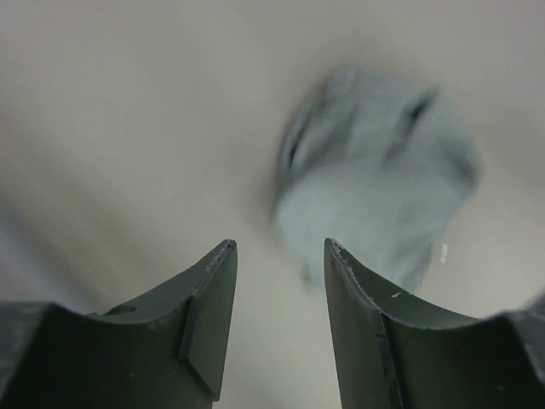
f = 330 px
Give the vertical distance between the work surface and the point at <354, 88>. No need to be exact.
roughly 3 cm

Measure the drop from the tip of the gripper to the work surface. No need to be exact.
roughly 22 cm

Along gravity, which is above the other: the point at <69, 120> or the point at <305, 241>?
the point at <305, 241>

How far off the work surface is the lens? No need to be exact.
roughly 36 cm

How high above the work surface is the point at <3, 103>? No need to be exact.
roughly 0 cm

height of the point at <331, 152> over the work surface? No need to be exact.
roughly 5 cm

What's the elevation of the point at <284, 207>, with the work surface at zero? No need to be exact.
roughly 7 cm

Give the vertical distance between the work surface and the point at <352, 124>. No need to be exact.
roughly 5 cm

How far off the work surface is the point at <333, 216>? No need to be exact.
roughly 7 cm

